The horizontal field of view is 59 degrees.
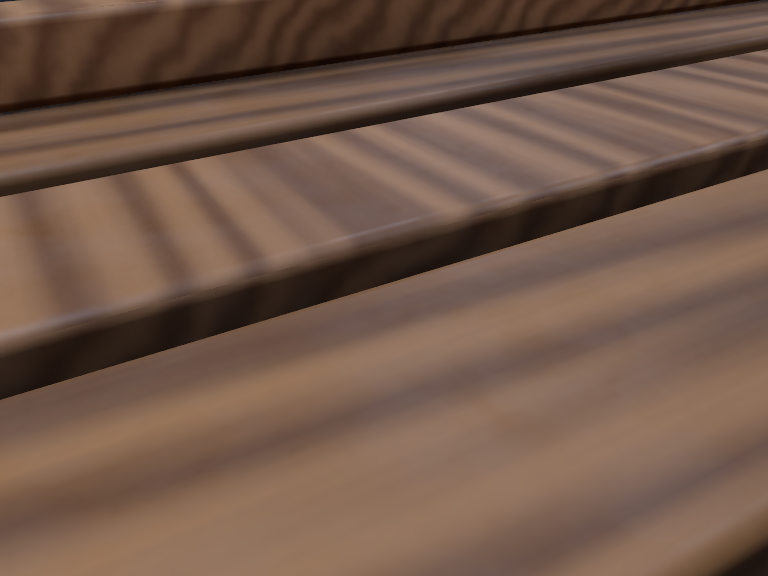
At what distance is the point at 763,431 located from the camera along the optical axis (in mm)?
171

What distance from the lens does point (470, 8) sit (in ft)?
1.904

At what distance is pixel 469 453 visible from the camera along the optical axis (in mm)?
168

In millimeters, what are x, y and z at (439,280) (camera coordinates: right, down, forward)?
(20, -3, 242)

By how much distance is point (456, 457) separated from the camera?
16.7cm

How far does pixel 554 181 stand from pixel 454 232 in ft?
0.202

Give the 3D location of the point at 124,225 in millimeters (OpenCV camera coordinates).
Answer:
(-110, -27, 291)

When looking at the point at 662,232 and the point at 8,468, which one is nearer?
the point at 8,468

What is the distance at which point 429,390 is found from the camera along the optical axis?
189 mm

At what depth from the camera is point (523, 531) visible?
0.147 meters

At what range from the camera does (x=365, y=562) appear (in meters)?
0.142

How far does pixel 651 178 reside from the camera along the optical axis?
0.341 meters

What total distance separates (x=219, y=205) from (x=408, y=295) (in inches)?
4.59

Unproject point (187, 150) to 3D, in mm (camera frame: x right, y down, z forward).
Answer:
(-113, -79, 395)

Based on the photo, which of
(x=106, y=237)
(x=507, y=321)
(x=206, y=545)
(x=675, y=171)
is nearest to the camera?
(x=206, y=545)

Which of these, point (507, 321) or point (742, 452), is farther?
point (507, 321)

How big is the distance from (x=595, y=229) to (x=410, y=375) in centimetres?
12.0

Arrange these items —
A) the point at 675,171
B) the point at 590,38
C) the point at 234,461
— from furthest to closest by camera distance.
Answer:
1. the point at 590,38
2. the point at 675,171
3. the point at 234,461

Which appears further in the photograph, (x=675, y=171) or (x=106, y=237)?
(x=675, y=171)

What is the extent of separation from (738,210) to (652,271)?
7.2 centimetres

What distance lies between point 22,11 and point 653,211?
0.401 m

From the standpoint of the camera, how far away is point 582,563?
0.140 m

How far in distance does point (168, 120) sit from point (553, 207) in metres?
0.248
